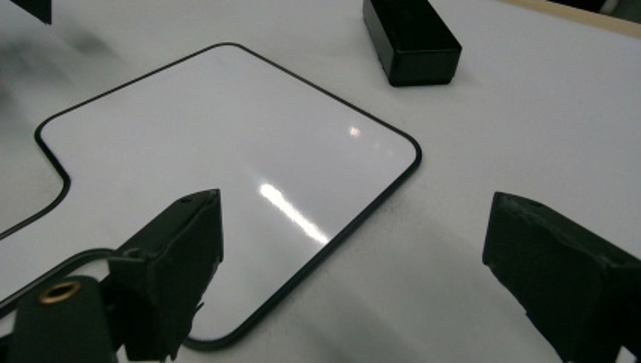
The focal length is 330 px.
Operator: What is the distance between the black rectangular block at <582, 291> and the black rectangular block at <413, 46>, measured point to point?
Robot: 19.3 centimetres
